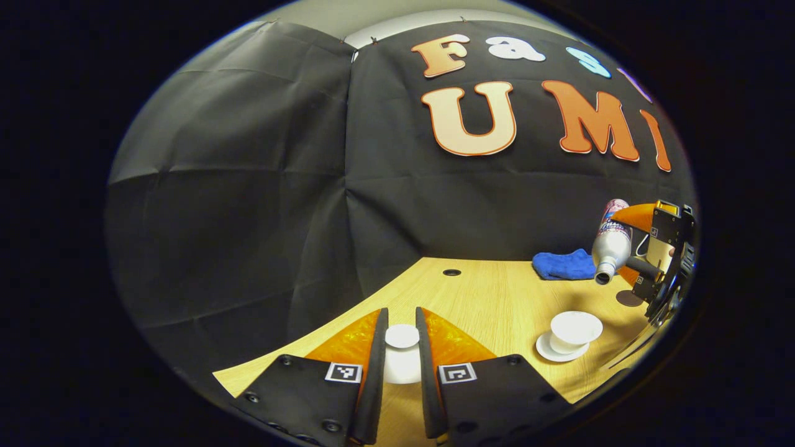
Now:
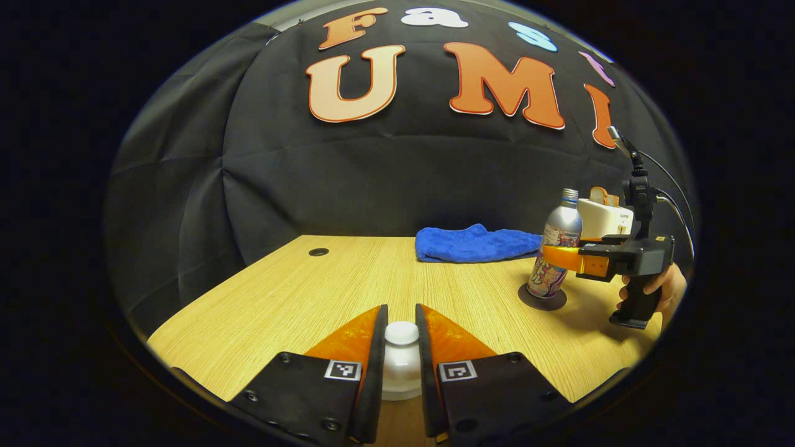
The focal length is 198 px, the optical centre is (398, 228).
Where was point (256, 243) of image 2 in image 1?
[377, 262]
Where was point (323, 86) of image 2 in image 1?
[445, 118]
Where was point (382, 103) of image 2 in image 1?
[507, 141]
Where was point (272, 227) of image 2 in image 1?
[395, 248]
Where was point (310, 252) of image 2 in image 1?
[444, 272]
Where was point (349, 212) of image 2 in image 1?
[477, 238]
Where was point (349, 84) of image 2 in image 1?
[471, 118]
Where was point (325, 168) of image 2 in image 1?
[457, 197]
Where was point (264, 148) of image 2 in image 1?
[392, 172]
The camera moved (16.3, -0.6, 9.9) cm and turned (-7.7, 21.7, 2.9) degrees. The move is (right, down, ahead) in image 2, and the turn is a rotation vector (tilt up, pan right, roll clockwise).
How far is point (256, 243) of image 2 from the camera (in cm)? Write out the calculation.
In image 1: (377, 262)
Lens distortion: too large to triangulate
Estimated depth ≈ 61.2 cm
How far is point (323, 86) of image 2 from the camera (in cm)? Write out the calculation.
In image 1: (445, 118)
Lens distortion: too large to triangulate
Estimated depth ≈ 44.5 cm
